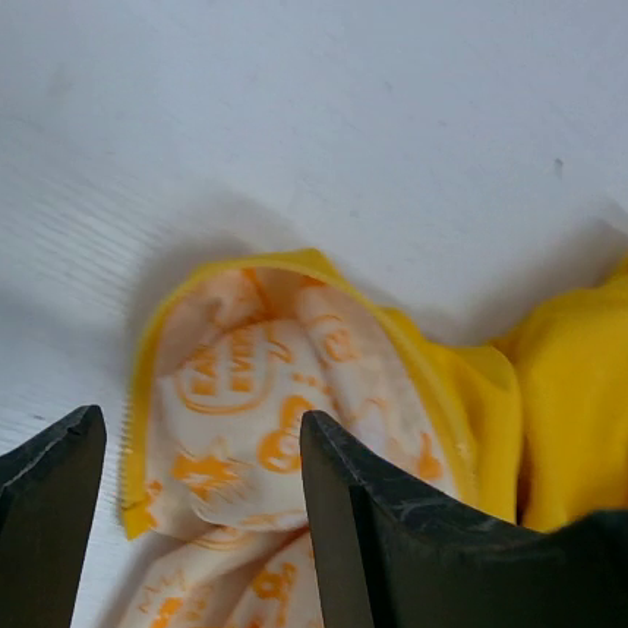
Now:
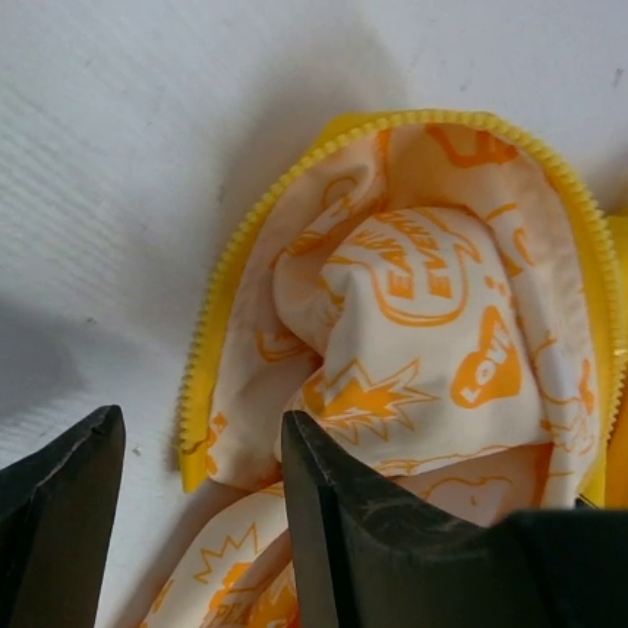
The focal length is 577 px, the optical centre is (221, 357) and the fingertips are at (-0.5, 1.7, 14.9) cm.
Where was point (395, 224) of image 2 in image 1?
[234, 338]
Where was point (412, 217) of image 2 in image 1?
[253, 330]
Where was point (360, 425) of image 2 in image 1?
[224, 486]
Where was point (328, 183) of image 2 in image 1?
[207, 309]
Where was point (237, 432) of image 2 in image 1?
[174, 495]
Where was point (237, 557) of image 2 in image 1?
[169, 592]
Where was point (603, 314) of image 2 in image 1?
[431, 396]
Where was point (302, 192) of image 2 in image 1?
[189, 317]
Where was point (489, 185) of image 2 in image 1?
[309, 303]
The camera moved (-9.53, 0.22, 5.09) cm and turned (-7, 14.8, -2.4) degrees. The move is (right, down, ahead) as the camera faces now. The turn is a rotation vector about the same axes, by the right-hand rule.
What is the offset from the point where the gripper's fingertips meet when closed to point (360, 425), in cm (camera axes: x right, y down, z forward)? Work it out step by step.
Same point in image 1: (224, 486)
Lens distortion: small
Without the rotation = (224, 486) rotated by (7, -14.8, 2.4) degrees = (69, 413)
Disparity in x = 69 − 360 = -291 px
Pixels from centre = 69 − 221 = -152 px
Depth = (focal length × move right − pixels from centre × move ahead) ÷ disparity = (577 × (-9.53) − (-152) × 5.09) ÷ (-291) = (-5498.81 − (-773.68)) ÷ (-291) = -4725.13 ÷ (-291) = 16.2 cm
Right of the camera = (x − centre x) × depth ÷ focal length = (360 − 221) × 16.2 ÷ 577 = 3.9 cm
Down from the camera = (y − centre y) × depth ÷ focal length = (425 − 357) × 16.2 ÷ 577 = 1.9 cm
From the fingertips = (right, down, depth) − fingertips = (3.9, 1.9, 16.2) − (-0.5, 1.7, 14.9) = (4.4, 0.2, 1.3) cm
Would the fingertips close on that exact spot? maybe
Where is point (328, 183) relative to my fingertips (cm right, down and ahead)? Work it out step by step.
Same point in image 1: (207, 309)
Lens distortion: small
Without the rotation = (207, 309) rotated by (7, -14.8, 2.4) degrees = (55, 229)
Disparity in x = 55 − 328 = -273 px
Pixels from centre = 55 − 221 = -166 px
Depth = (focal length × move right − pixels from centre × move ahead) ÷ disparity = (577 × (-9.53) − (-166) × 5.09) ÷ (-273) = (-5498.81 − (-844.94)) ÷ (-273) = -4653.87 ÷ (-273) = 17.0 cm
Right of the camera = (x − centre x) × depth ÷ focal length = (328 − 221) × 17.0 ÷ 577 = 3.2 cm
Down from the camera = (y − centre y) × depth ÷ focal length = (183 − 357) × 17.0 ÷ 577 = -5.1 cm
From the fingertips = (right, down, depth) − fingertips = (3.2, -5.1, 17.0) − (-0.5, 1.7, 14.9) = (3.7, -6.8, 2.1) cm
Would the fingertips close on that exact spot? no
